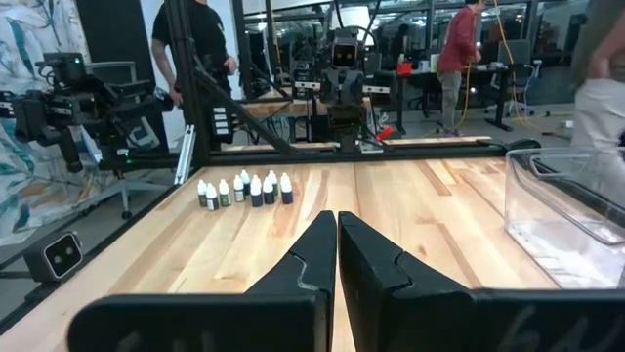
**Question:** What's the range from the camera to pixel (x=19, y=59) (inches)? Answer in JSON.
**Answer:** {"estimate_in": 89.9}

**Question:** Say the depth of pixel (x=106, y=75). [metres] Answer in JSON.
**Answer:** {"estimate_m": 2.270}

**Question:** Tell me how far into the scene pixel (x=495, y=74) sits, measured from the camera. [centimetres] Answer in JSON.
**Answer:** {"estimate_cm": 411.7}

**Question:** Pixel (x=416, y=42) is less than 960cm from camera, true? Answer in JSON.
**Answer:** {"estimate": true}

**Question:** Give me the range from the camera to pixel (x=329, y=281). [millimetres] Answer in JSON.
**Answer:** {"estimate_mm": 62}

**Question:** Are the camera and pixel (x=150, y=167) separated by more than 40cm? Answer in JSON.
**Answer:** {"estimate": true}

